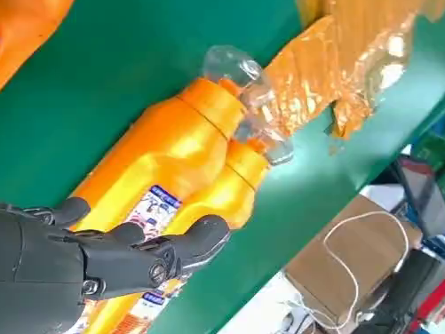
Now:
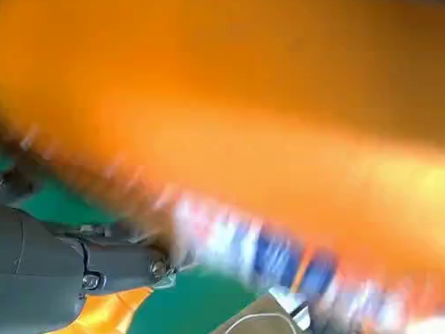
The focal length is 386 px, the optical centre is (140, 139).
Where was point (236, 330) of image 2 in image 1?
[335, 237]
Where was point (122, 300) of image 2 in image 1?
[245, 179]
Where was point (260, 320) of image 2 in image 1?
[359, 221]
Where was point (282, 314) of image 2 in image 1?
[381, 211]
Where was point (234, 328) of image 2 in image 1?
[332, 235]
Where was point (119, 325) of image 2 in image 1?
[246, 206]
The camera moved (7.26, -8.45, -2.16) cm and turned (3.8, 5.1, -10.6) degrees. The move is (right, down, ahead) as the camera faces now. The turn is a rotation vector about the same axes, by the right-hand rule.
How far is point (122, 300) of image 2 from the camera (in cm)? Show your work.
Same point in image 1: (245, 179)
Lens distortion: small
With the camera's turn undone = (245, 179) rotated by (-3.8, -5.1, 10.6) degrees = (199, 219)
Parallax in y = 219 - 300 = -81 px
Pixels from centre = 219 - 139 = 80 px
Depth = (focal length * move down - pixels from centre * move ahead) / parallax = (386 * (-8.45) - 80 * (-2.16)) / (-81) = (-3261.7 - (-172.8)) / (-81) = -3088.9 / (-81) = 38.1 cm
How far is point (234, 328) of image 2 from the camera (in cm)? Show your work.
Same point in image 1: (332, 235)
Lens distortion: small
With the camera's turn undone = (332, 235) rotated by (-3.8, -5.1, 10.6) degrees = (272, 289)
Parallax in y = 289 - 328 = -39 px
Pixels from centre = 289 - 139 = 150 px
Depth = (focal length * move down - pixels from centre * move ahead) / parallax = (386 * (-8.45) - 150 * (-2.16)) / (-39) = (-3261.7 - (-324)) / (-39) = -2937.7 / (-39) = 75.3 cm
